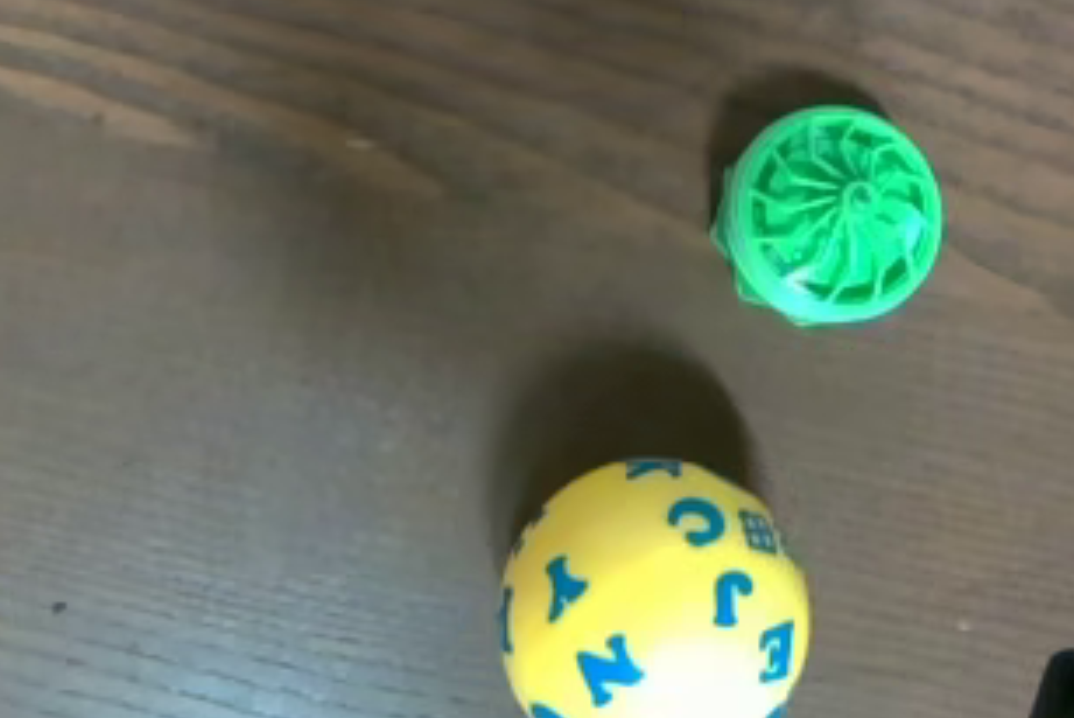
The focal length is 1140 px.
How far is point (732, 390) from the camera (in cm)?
28.7
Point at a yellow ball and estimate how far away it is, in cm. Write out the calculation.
Position in the image: (655, 590)
Endpoints: (502, 618), (806, 618)
Span in the image = 806 - 502 = 304 px
Actual span ≈ 6.1 cm
Distance = focal length * actual span / span in the image = 1140 * 6.1 / 304 = 22.9 cm
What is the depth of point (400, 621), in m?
0.276
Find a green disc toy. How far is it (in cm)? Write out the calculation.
Position in the image: (827, 222)
Endpoints: (733, 262), (930, 170)
Span in the image = sqrt((930 - 733)^2 + (262 - 170)^2) = 217 px
Actual span ≈ 5.2 cm
Distance = focal length * actual span / span in the image = 1140 * 5.2 / 217 = 27.3 cm
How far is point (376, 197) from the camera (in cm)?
28.8
